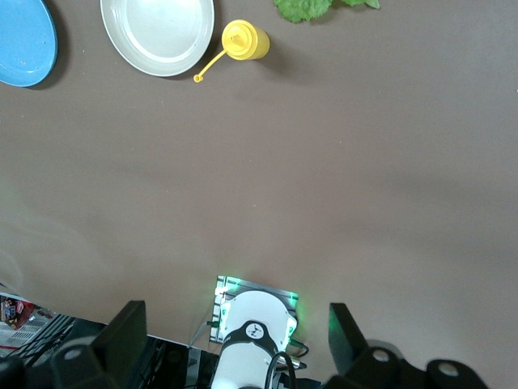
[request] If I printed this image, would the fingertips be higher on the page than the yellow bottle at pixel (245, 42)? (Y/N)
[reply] N
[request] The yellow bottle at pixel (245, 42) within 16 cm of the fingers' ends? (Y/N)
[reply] N
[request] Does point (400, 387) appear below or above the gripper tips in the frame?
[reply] below
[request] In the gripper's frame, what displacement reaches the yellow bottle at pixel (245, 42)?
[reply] left by 0.6 cm / up by 22.5 cm / forward by 25.7 cm
